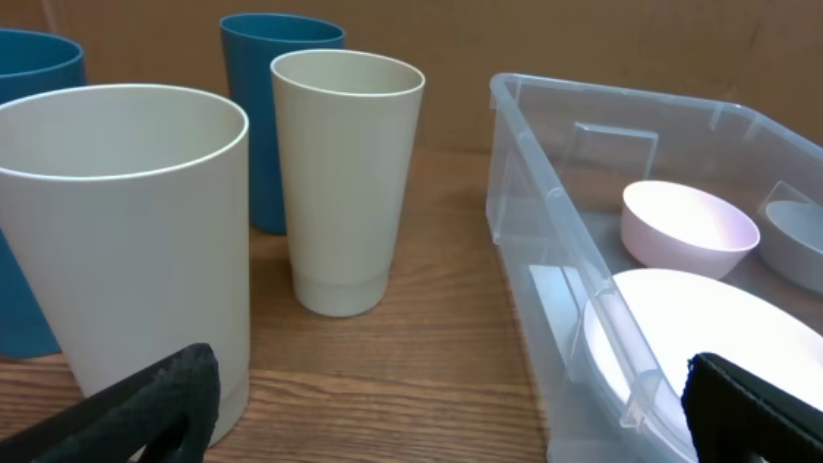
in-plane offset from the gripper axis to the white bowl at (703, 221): right 0.245 m; down 0.152 m
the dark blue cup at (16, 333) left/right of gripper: left
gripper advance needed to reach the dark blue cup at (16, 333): 0.130 m
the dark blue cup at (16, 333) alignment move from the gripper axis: left 0.241 m; down 0.108 m
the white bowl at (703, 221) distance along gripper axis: 0.341 m
